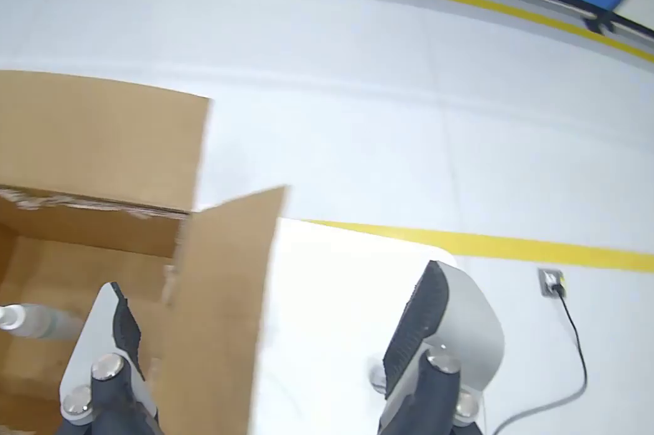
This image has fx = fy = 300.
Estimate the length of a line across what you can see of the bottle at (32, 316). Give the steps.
Real size ≈ 3.8 cm
Opposite edges: (31, 339), (33, 304)
Apparent size = √((33 − 31)² + (339 − 304)²) = 35 px
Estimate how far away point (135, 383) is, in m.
0.078
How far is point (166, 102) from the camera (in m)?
0.296
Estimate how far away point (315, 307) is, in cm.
43.7
